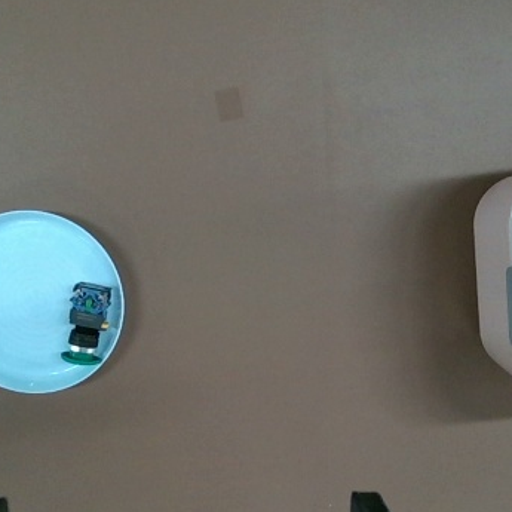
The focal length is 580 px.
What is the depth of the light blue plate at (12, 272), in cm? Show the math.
Real size ≈ 18.3 cm
Opposite edges: (31, 211), (31, 392)
Size in the image = 392 − 211 = 181 px
Distance from the camera = focal length × real size ÷ size in the image = 580 × 18.3 ÷ 181 = 58.6 cm
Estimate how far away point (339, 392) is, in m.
0.601
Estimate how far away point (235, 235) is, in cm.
57.5
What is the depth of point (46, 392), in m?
0.599
